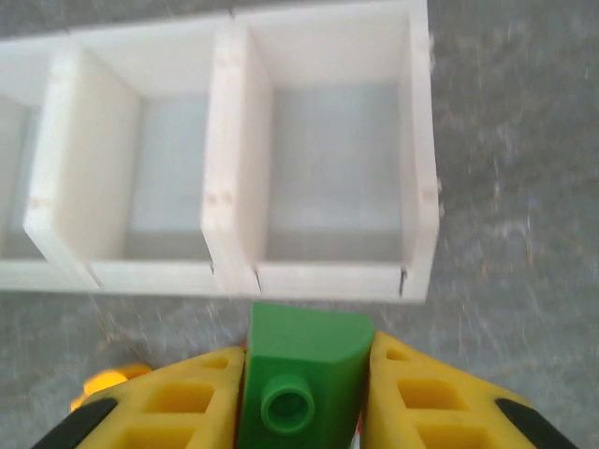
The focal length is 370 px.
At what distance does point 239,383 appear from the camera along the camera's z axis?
0.228ft

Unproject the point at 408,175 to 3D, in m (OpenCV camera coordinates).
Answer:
(0.065, -0.029, 0.226)

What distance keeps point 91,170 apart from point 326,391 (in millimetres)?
261

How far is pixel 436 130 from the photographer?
10.95 inches

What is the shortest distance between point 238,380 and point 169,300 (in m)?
0.239

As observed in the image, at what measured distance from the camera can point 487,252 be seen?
0.255 meters

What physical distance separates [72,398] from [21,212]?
0.167 m

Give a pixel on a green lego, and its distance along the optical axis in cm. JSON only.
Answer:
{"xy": [304, 351], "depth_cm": 7.5}

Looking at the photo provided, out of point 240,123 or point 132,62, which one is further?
point 132,62

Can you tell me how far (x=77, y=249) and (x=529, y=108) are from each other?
1.123 feet

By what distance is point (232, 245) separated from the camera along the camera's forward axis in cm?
21.8

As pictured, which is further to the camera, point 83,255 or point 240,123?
point 83,255

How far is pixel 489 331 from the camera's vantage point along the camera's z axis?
9.66 inches

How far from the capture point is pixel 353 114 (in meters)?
0.286

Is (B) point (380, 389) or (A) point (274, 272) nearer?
(B) point (380, 389)

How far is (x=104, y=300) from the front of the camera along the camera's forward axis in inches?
11.70

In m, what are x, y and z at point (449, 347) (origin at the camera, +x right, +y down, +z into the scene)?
(0.100, 0.086, 0.247)

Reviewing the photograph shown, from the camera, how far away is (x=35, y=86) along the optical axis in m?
0.307
